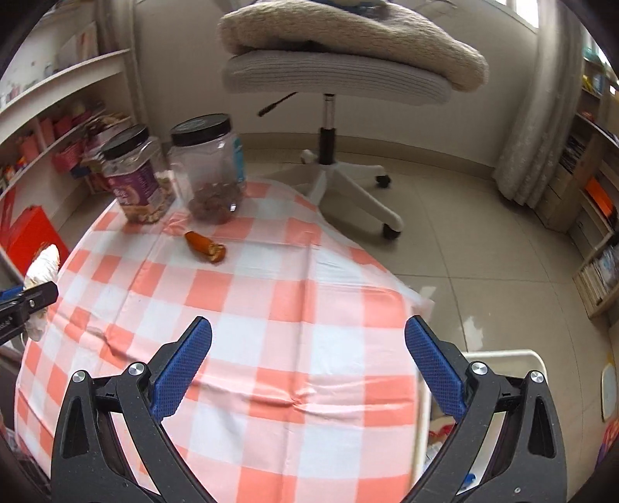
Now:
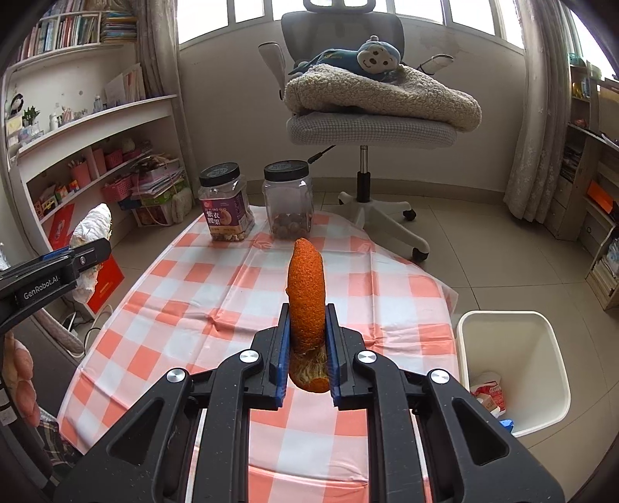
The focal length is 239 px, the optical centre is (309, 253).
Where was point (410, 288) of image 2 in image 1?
[361, 311]
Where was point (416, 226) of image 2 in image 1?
[390, 195]
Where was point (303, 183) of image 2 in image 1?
[221, 144]
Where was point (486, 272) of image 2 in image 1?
[469, 260]
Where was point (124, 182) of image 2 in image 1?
[74, 149]
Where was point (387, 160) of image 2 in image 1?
[363, 117]
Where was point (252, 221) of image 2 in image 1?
[172, 194]
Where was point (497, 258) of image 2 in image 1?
[482, 242]
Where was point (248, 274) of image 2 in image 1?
[150, 275]
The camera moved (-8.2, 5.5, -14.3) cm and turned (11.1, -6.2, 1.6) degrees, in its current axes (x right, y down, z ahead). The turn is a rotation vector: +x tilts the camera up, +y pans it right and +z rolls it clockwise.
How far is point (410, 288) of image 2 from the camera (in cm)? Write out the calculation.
Match in image 1: (361, 311)
Lens distortion: too large to triangulate
Estimated depth ≈ 38.8 cm
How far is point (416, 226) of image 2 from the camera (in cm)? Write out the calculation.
Match in image 1: (390, 195)
Lens distortion: too large to triangulate
Estimated depth ≈ 103.0 cm
